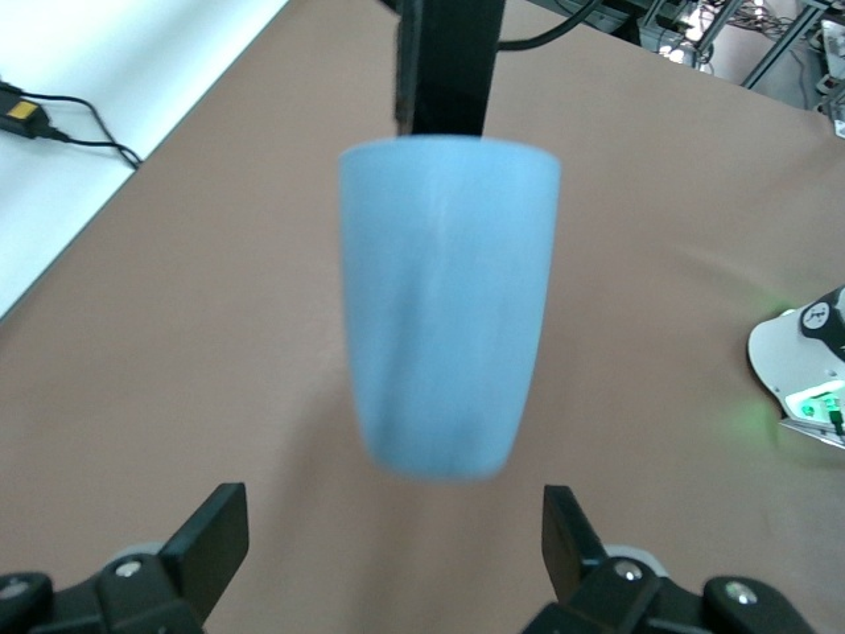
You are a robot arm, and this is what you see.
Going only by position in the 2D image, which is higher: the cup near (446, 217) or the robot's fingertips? The cup near (446, 217).
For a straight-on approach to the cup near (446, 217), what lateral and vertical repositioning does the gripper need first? Right: 2 cm and up: 10 cm.
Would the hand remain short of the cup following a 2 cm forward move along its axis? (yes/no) Yes.
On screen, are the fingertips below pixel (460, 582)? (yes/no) No.
